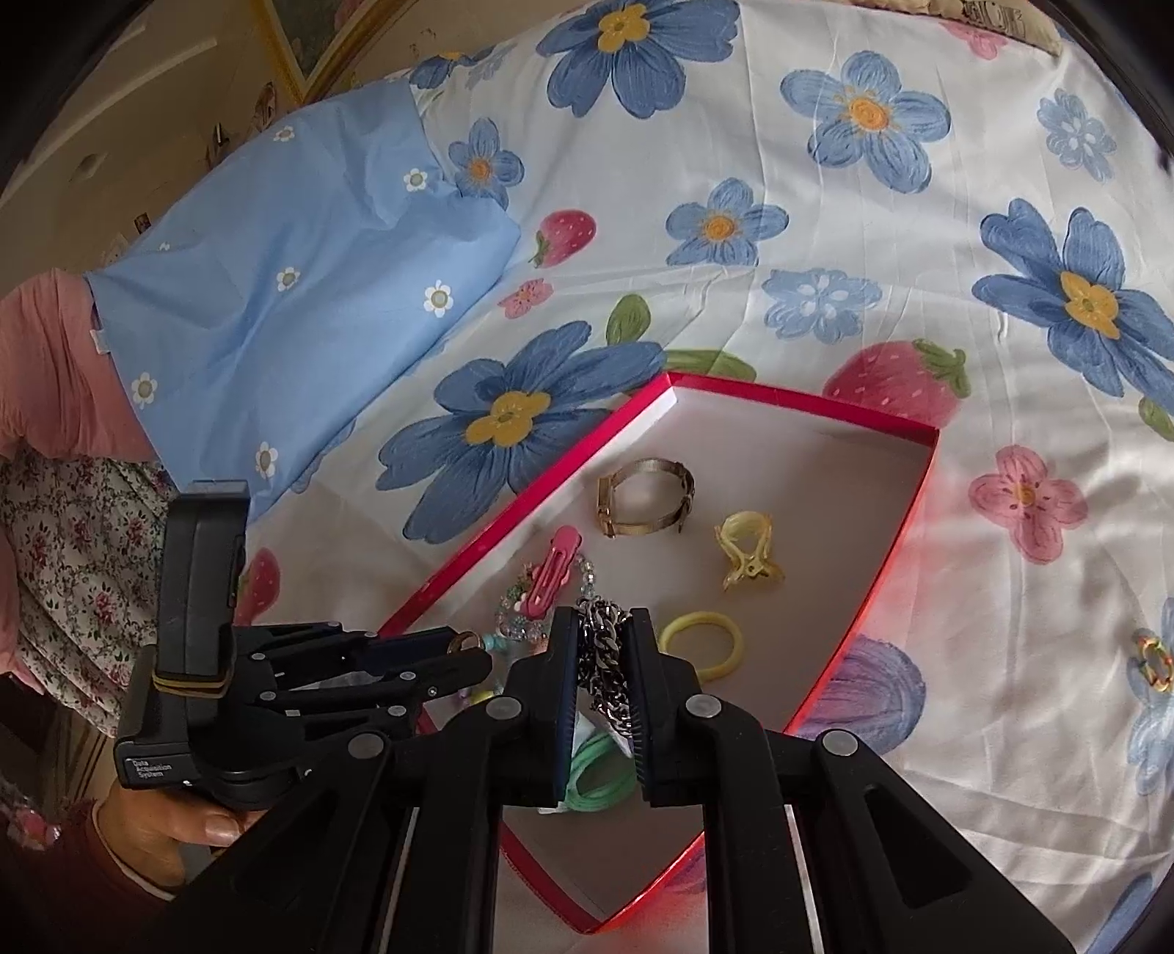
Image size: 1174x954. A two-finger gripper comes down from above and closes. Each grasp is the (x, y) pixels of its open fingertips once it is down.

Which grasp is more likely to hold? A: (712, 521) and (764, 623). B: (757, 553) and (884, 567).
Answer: A

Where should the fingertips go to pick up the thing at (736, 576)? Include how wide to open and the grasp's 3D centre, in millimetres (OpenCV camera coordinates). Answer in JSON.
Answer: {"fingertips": [[690, 551], [816, 561]], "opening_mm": 64, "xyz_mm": [76, 27, 208]}

